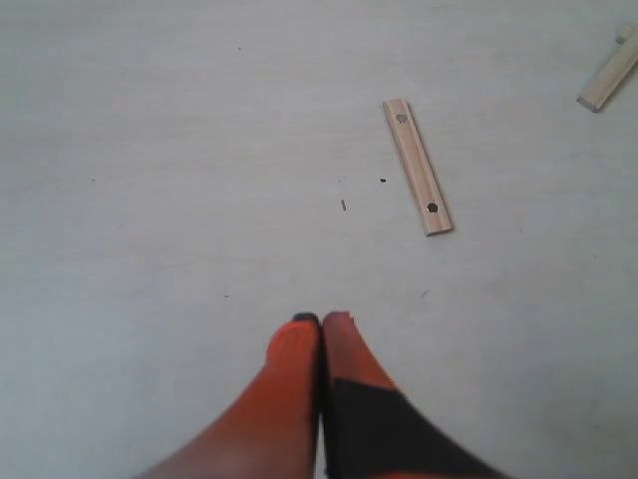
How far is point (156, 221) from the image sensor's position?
0.334 meters

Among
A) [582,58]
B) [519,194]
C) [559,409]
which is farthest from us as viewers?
[582,58]

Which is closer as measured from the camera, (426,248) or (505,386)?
(505,386)

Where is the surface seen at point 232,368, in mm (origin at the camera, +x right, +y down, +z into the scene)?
(-52, 93, 302)

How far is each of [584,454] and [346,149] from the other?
25.0 cm

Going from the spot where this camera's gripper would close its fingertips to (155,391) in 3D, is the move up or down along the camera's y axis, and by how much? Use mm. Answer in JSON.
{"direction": "down", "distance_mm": 72}

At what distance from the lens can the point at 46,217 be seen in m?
0.329

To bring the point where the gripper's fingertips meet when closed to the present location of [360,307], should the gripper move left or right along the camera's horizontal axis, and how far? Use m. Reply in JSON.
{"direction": "right", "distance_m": 0.027}

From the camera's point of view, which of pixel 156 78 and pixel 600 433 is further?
pixel 156 78

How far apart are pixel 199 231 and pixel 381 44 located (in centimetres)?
21.7

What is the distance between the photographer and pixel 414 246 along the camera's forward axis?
34.3 centimetres

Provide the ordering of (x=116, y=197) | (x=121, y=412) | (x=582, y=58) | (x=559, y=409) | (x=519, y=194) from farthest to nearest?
(x=582, y=58), (x=519, y=194), (x=116, y=197), (x=559, y=409), (x=121, y=412)

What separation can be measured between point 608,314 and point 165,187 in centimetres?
31.5

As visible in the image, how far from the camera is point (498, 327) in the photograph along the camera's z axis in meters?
0.326

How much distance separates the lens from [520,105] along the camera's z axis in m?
0.397

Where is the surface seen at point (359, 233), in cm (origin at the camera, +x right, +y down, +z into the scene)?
(3.0, 1.1, 34.4)

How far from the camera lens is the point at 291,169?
358 millimetres

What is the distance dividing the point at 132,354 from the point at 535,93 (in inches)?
14.13

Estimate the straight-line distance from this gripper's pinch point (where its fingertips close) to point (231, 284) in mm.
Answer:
211

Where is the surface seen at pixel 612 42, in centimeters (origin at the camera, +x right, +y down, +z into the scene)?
(25.7, -15.2, 43.1)

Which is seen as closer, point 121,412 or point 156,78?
point 121,412

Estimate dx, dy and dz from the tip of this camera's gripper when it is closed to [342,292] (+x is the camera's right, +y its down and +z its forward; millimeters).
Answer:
(15, 18, 207)

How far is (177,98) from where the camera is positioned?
1.224 feet

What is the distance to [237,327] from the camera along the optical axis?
0.312 m

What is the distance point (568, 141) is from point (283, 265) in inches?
9.63

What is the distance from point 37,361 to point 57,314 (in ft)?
0.094

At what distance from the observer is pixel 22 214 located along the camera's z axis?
1.077 feet
